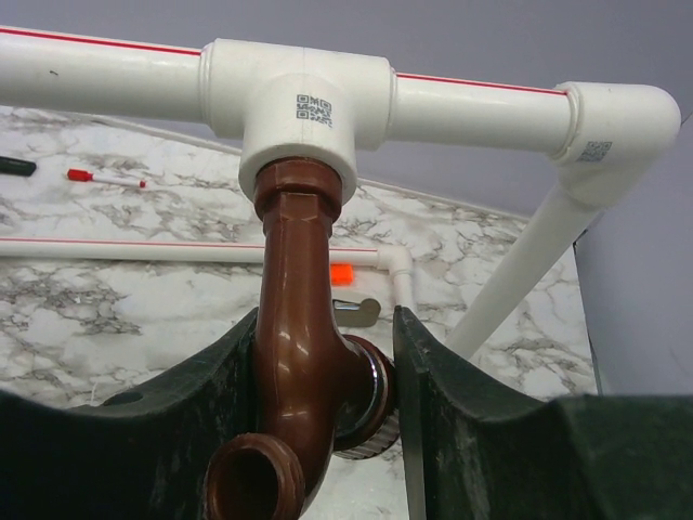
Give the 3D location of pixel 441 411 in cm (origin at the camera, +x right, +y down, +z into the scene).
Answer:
(1.6, 2.5, 7.3)

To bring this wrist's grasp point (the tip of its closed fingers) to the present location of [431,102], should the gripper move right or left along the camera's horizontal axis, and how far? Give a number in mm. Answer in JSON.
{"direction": "right", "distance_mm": 35}

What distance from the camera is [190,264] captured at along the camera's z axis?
0.547m

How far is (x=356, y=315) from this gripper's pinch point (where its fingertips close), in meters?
0.372

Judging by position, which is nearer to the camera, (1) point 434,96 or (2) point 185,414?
(2) point 185,414

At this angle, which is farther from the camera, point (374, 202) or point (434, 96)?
point (374, 202)

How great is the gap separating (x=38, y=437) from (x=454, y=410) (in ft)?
0.171

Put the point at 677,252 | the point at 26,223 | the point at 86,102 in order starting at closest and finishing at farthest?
the point at 86,102
the point at 677,252
the point at 26,223

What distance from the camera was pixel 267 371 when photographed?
100mm

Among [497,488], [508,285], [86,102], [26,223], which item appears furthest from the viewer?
[26,223]

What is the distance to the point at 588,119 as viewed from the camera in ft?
0.513

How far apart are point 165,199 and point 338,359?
0.573m

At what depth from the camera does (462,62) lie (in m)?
0.522

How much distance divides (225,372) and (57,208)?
0.609 metres

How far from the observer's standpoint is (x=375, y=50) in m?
0.528

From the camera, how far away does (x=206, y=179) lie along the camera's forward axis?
63.8 centimetres

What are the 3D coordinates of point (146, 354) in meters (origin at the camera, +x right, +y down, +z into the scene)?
(-0.227, 0.102, 0.471)

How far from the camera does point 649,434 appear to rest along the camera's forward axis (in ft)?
0.103

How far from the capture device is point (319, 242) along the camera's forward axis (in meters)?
0.118

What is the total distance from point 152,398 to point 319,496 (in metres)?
0.398

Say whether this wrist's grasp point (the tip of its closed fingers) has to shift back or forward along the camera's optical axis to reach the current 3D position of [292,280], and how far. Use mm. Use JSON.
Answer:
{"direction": "back", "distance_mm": 40}

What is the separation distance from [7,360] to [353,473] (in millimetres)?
386

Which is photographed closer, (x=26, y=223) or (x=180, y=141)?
(x=26, y=223)

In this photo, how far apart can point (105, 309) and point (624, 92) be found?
53.0cm

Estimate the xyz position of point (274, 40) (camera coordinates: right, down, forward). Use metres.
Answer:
(-0.097, -0.286, 0.543)

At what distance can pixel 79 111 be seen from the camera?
0.143m

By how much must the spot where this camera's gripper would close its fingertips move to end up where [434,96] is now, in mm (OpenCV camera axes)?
(36, -79, 2)
